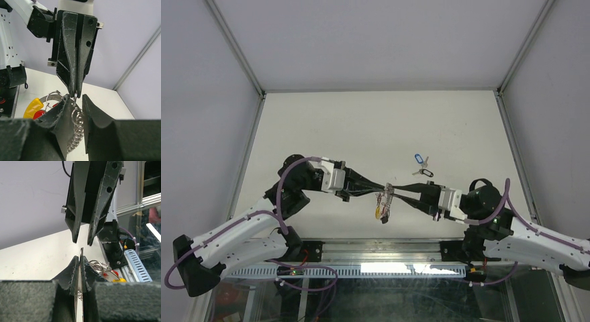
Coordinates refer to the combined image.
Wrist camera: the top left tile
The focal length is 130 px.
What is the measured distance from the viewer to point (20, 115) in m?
0.477

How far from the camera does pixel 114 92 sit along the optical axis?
3.295 ft

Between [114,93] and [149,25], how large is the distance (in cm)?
50.6

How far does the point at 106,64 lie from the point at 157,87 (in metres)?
0.349

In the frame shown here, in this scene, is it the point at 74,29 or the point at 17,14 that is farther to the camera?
the point at 17,14

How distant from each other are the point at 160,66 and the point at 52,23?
2.458ft

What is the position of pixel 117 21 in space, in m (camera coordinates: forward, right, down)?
(0.766, 0.213, -0.344)

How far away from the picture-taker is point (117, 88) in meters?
1.077

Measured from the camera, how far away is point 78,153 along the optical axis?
46.5 centimetres

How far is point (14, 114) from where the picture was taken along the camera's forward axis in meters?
0.469

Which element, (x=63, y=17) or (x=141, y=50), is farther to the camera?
(x=141, y=50)

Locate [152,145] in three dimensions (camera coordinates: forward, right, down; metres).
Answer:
(0.031, 0.017, 0.015)

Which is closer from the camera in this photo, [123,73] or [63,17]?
[63,17]

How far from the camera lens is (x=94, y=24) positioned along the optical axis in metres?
0.195

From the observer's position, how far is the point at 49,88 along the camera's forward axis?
0.686 metres

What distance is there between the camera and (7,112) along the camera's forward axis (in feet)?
1.513

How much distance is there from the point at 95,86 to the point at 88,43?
0.752 meters
